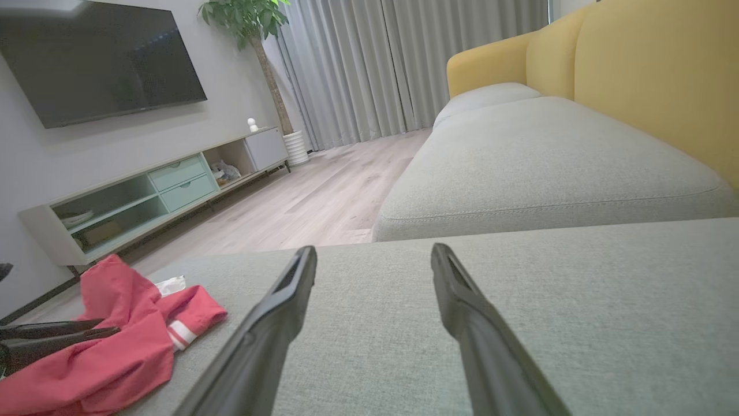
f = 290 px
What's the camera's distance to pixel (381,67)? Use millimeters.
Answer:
3240
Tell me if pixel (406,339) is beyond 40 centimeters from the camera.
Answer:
no
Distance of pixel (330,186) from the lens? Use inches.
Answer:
83.3
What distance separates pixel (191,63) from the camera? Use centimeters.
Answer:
235.1
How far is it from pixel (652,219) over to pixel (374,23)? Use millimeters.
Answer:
3512
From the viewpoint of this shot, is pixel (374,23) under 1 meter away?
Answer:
no
